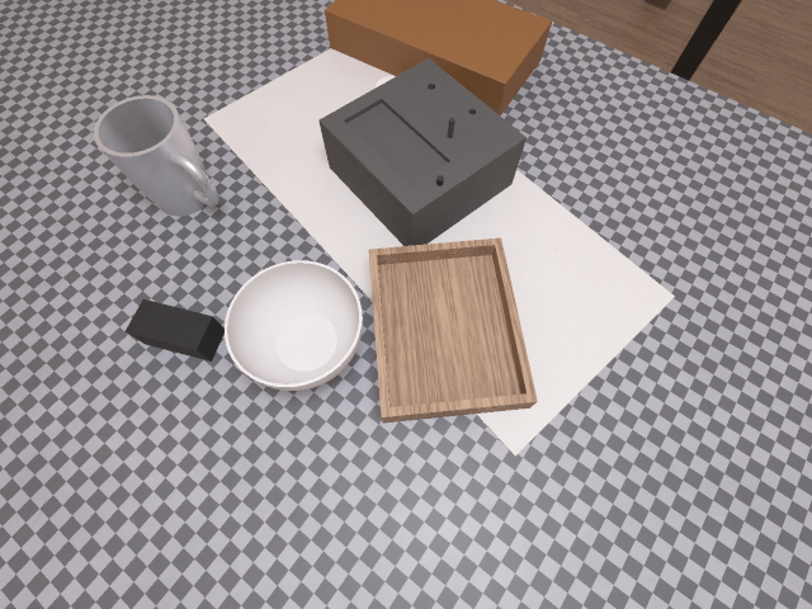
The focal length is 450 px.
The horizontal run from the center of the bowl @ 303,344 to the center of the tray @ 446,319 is 0.122 metres.
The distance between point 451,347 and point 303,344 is 0.129 metres.
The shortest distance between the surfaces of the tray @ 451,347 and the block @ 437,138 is 0.005 metres.
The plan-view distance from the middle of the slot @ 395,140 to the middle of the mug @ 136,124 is 0.222 metres.
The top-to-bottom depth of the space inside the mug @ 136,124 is 0.086 metres.
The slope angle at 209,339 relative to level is 89 degrees.
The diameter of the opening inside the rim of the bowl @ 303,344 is 0.102 metres.
